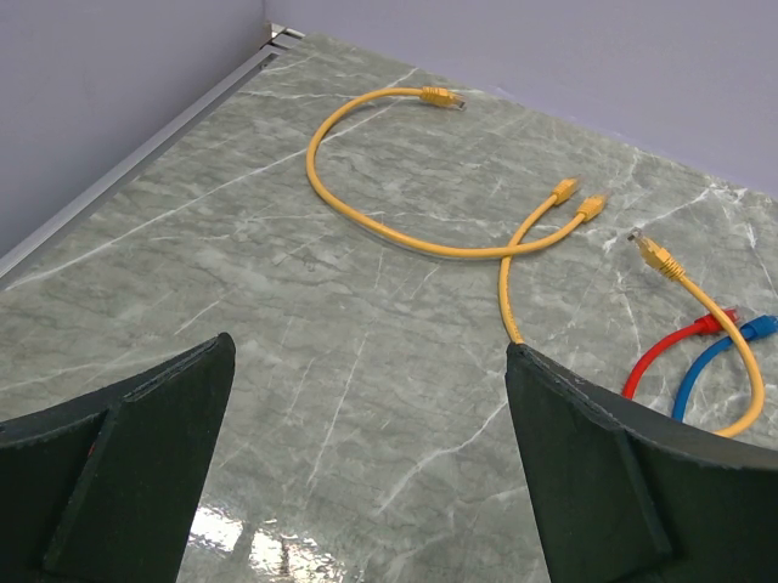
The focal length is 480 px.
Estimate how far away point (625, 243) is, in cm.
36.1
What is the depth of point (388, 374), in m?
0.259
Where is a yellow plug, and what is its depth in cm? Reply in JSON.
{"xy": [439, 96], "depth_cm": 41.8}
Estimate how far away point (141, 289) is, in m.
0.264
